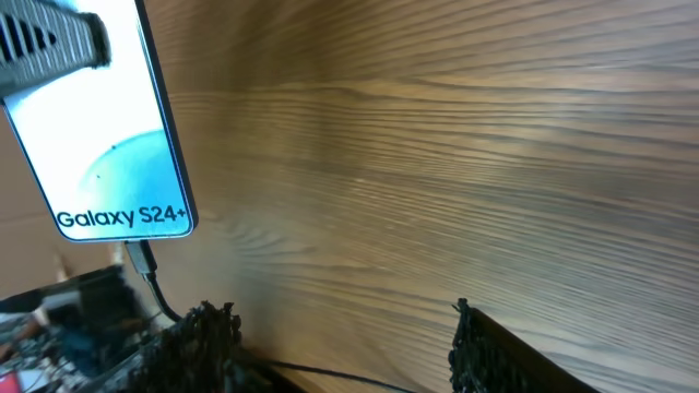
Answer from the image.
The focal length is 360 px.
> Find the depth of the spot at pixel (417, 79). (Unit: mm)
258 mm
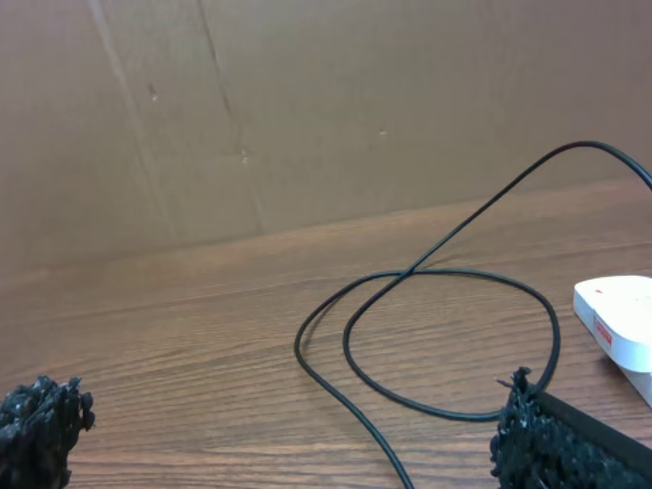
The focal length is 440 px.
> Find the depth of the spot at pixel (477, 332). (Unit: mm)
378 mm
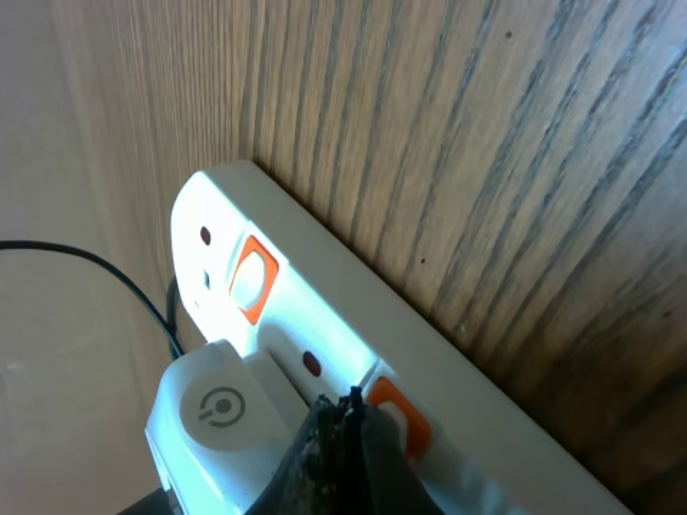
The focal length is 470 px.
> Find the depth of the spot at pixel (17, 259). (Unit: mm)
416 mm
